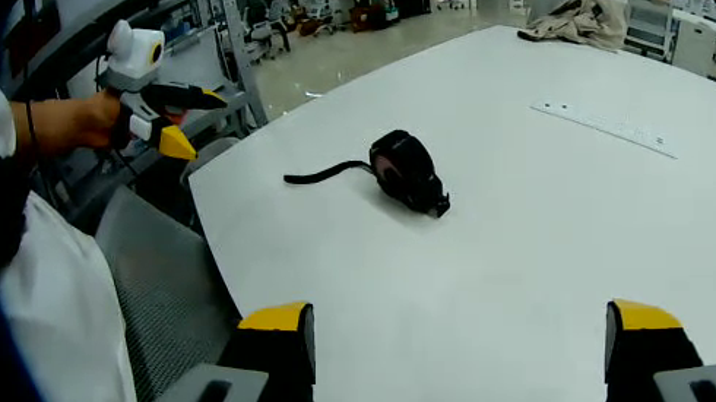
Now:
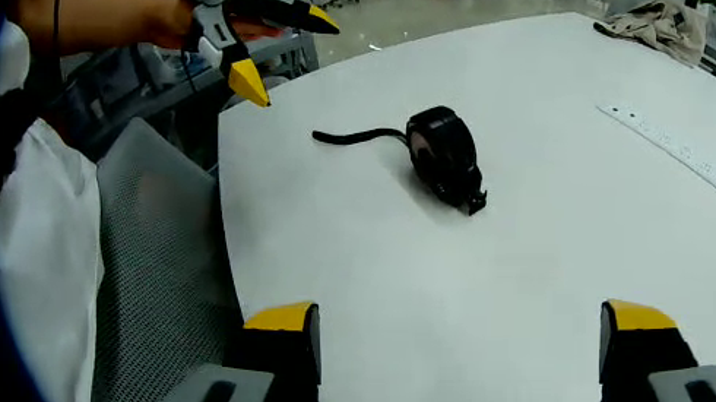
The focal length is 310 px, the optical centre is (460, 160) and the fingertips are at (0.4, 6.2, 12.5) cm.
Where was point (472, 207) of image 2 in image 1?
[439, 210]
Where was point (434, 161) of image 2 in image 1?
[400, 177]
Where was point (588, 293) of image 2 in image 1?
[561, 274]
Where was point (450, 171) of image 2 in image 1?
[415, 183]
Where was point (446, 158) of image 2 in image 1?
[410, 173]
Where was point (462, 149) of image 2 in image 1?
[421, 163]
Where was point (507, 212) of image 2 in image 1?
[472, 213]
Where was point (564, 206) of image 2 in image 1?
[519, 197]
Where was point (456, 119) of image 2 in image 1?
[411, 137]
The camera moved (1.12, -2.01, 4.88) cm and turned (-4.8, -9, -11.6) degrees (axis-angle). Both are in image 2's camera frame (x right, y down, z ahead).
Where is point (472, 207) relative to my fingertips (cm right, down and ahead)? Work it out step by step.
Same point in image 1: (439, 210)
Lens distortion: small
Without the rotation = (439, 210) rotated by (4.8, 9, 11.6) degrees = (481, 183)
Disparity in y = 183 - 207 = -24 px
Pixels from centre = 183 - 160 = 23 px
Depth = (focal length · move down - pixels from centre · move ahead) / disparity = (310 · (-2.01) - 23 · 4.88) / (-24) = (-623.1 - 112.24) / (-24) = -735.34 / (-24) = 30.6 cm
Right of the camera = (x - centre x) · depth / focal length = (472 - 460) · 30.6 / 310 = 1.2 cm
Down from the camera = (y - centre y) · depth / focal length = (207 - 160) · 30.6 / 310 = 4.6 cm
Offset = (right, down, depth) - fingertips = (1.2, 4.6, 30.6) - (0.4, 6.2, 12.5) = (0.8, -1.6, 18.1) cm
Would closing now pinch that exact spot? no
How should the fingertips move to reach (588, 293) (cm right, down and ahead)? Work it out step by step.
Same point in image 1: (561, 274)
Lens distortion: too large to triangulate
Depth by eye ≈ 25.0 cm
Right of the camera ≈ 11.7 cm
Down from the camera ≈ 12.2 cm
Offset = (right, down, depth) - fingertips = (11.7, 12.2, 25.0) - (0.4, 6.2, 12.5) = (11.3, 6.0, 12.5) cm
Would closing now pinch that exact spot? no
